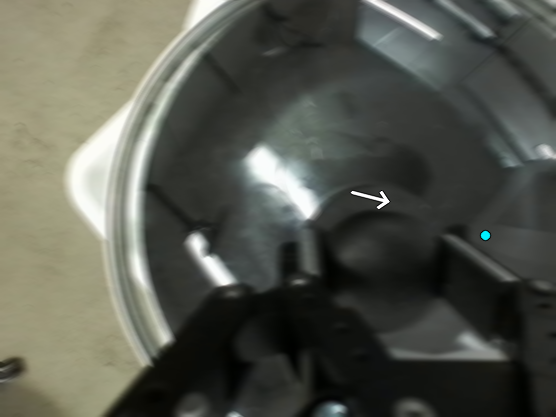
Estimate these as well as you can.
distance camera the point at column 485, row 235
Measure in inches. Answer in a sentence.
I'd say 8.5 inches.
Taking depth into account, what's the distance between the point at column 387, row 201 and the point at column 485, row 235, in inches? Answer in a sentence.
The distance is about 3.1 inches.
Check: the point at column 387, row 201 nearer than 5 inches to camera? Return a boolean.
false
